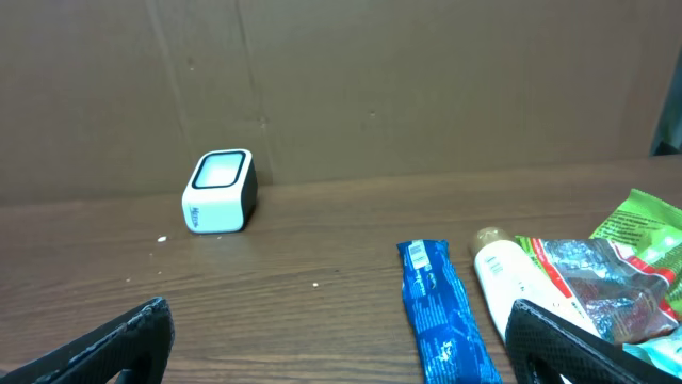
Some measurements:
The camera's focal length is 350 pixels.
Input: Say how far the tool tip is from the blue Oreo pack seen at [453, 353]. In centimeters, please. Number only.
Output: 19.8
